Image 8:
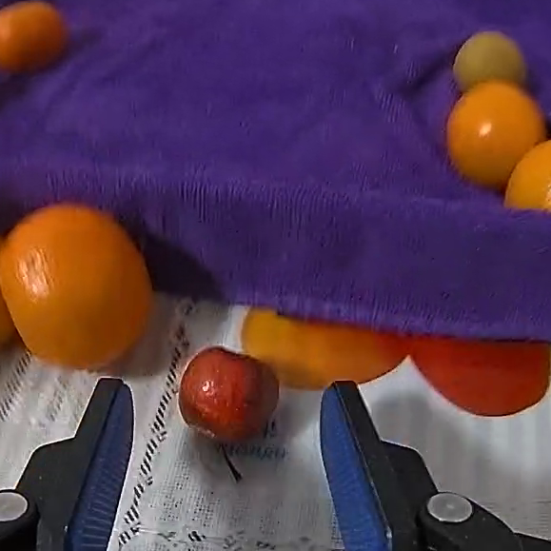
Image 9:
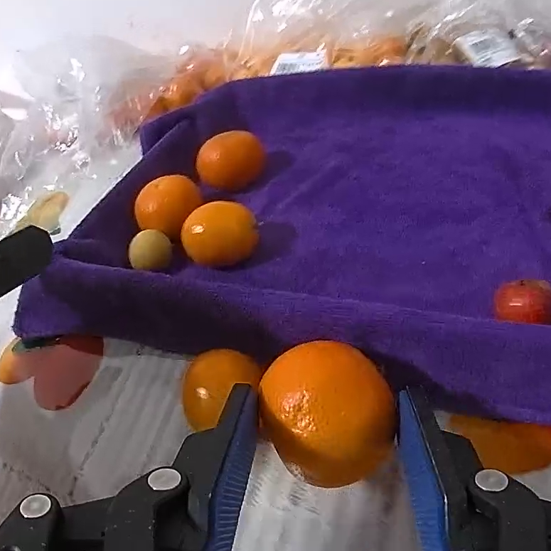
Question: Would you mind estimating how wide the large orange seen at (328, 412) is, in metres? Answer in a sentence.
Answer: My estimate is 0.035 metres.

